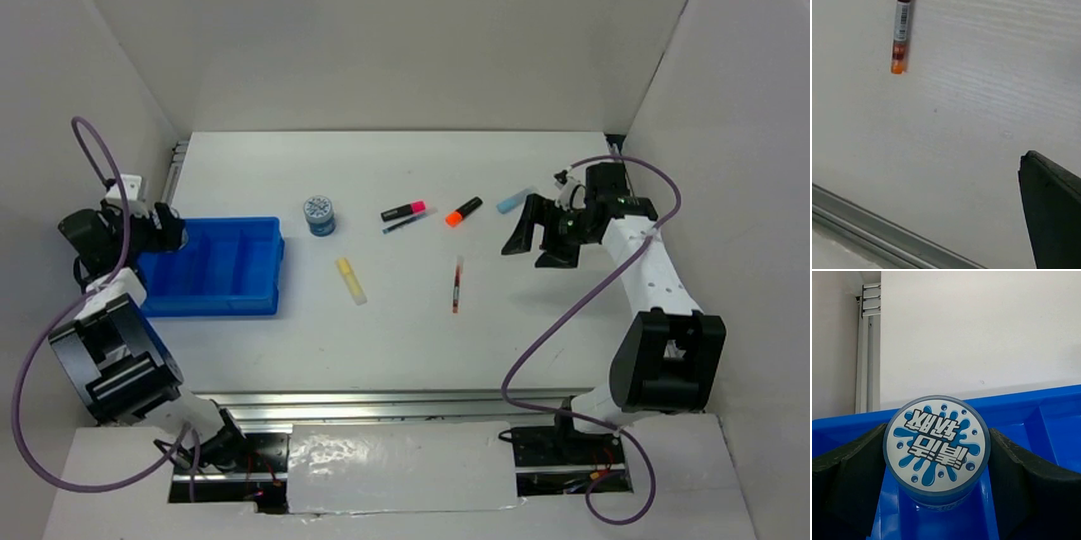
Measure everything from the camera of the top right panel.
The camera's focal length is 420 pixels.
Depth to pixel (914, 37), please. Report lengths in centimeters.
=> 30.7 cm
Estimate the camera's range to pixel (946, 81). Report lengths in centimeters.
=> 30.8 cm
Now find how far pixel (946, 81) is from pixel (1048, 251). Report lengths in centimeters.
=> 20.3 cm
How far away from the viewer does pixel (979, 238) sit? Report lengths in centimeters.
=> 36.1 cm
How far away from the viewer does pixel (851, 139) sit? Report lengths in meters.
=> 0.394 m
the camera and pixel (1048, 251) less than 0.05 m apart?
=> no
